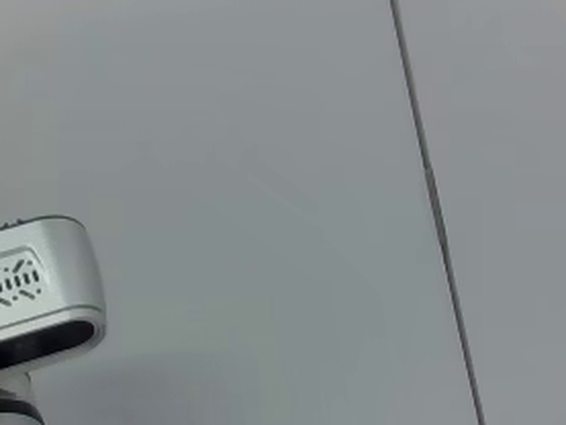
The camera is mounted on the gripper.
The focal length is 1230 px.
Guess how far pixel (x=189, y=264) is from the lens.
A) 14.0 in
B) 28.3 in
B
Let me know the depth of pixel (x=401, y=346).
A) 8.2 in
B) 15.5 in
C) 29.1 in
C
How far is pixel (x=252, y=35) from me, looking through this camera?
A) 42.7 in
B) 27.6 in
B
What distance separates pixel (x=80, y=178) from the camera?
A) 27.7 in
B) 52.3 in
A
